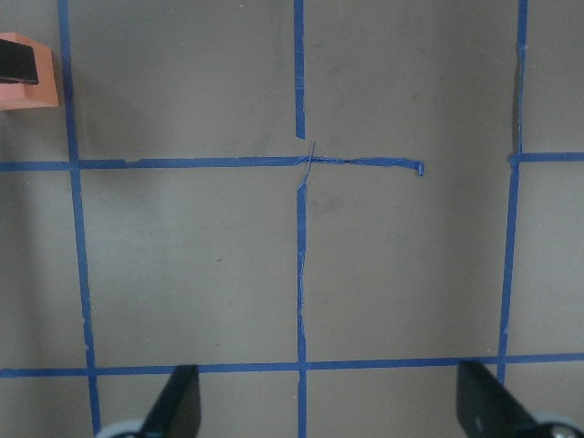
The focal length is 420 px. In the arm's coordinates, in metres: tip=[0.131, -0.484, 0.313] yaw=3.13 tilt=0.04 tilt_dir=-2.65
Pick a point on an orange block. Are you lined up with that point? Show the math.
Orange block: pixel (16, 96)
Where the gripper would land: (297, 249)
Offset right in the image ≈ -0.253 m
Offset up in the image ≈ 0.156 m
Image right, in the arm's axes = (cos(yaw), sin(yaw)) = (cos(3.13), sin(3.13)) = (-1.000, 0.012)
Image up, in the arm's axes = (-sin(yaw), cos(yaw)) = (-0.012, -1.000)
Move = offset right × image right + offset up × image up = -0.253 × (-1.000, 0.012) + 0.156 × (-0.012, -1.000) = (0.251, -0.159) m
Target = tip + move = (0.131, -0.484) + (0.251, -0.159) = (0.382, -0.643) m
Length of the move = √(0.251² + (-0.159)²) = 0.297 m
Lined up (within 0.02 m)? 0.297 ≥ 0.02, so no
